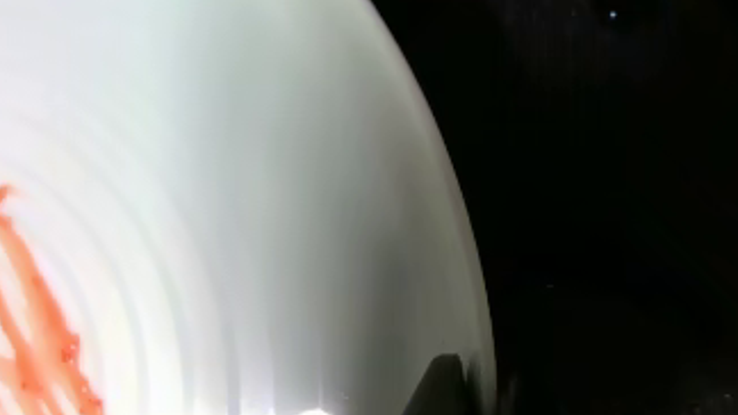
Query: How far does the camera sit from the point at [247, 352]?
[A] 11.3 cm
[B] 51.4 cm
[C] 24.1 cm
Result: [A]
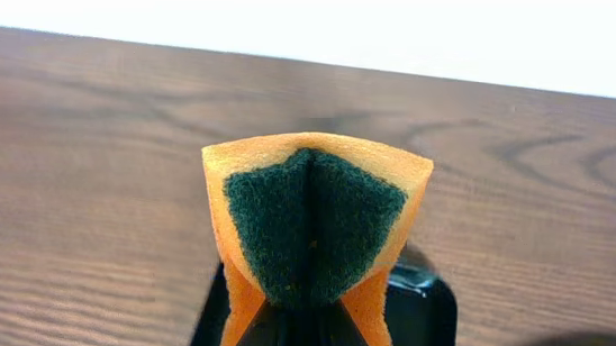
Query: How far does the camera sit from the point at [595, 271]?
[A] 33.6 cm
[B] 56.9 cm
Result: [A]
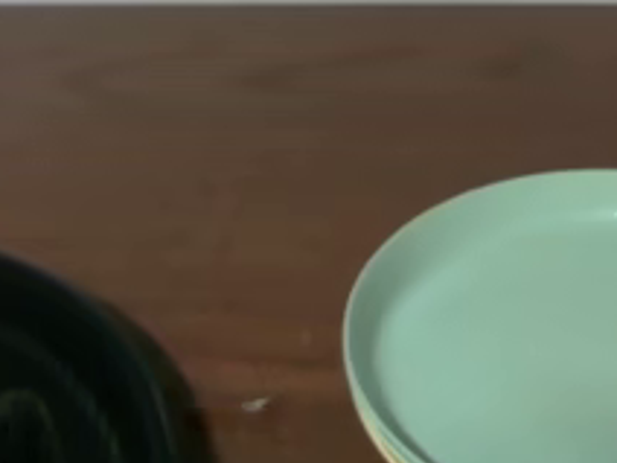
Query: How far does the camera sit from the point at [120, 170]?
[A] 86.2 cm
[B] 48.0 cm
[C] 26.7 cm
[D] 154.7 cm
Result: [B]
